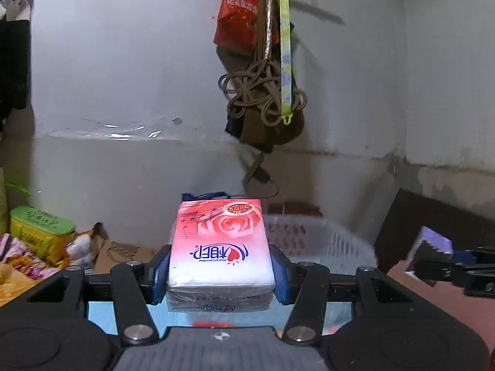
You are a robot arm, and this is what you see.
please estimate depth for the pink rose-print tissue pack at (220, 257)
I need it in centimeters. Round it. 13
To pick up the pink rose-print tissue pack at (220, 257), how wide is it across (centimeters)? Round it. 5
